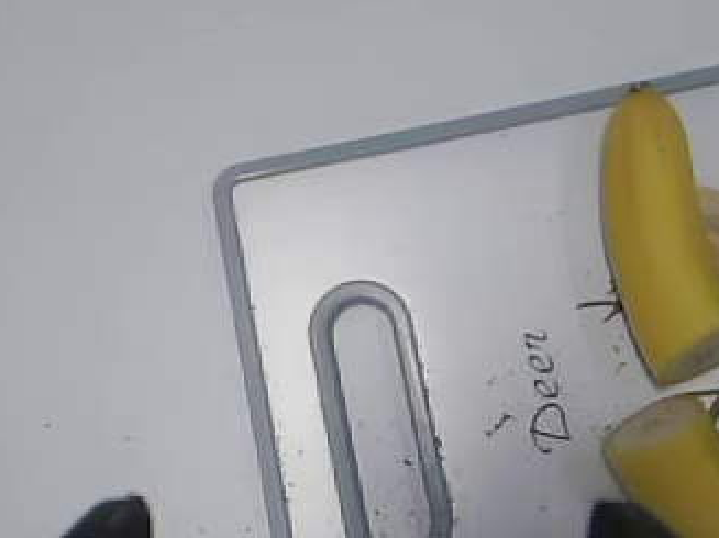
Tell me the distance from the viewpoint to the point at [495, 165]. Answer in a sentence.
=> Along the camera's viewing axis, the point at [495, 165] is 418 millimetres out.
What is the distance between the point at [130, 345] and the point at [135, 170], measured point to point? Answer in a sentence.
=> As the crow flies, the point at [130, 345] to the point at [135, 170] is 71 millimetres.
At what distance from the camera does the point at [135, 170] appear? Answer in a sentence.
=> The point at [135, 170] is at a depth of 435 millimetres.
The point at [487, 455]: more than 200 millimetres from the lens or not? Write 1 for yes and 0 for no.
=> 1
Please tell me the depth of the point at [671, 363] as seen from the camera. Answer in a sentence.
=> From the lens, the point at [671, 363] is about 370 millimetres away.
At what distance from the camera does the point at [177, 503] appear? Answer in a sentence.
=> Looking through the camera, the point at [177, 503] is about 410 millimetres away.
